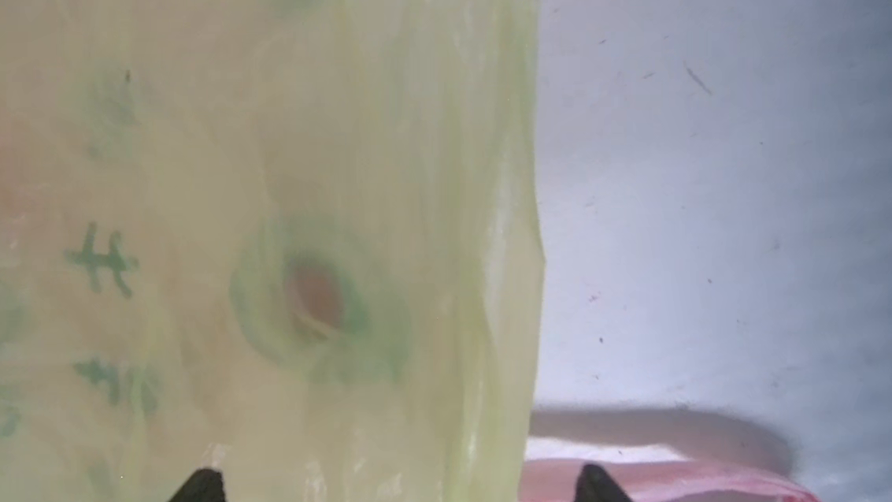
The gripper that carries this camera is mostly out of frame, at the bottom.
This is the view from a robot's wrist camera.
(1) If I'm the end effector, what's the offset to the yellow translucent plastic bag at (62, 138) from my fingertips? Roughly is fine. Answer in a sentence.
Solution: 10 cm to the left, 3 cm up and 8 cm forward to get there.
